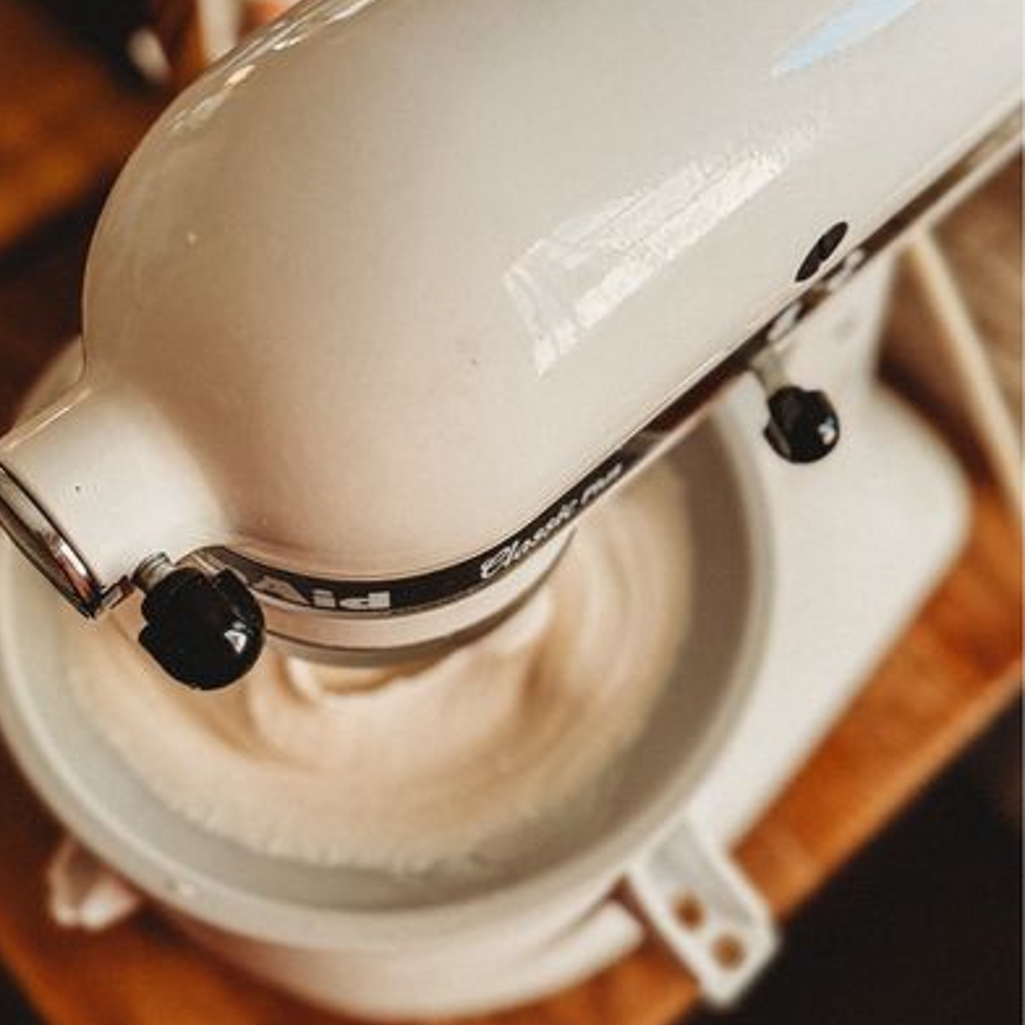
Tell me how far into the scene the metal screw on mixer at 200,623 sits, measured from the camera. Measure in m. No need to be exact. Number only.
0.65
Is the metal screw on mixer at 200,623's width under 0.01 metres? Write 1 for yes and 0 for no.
0
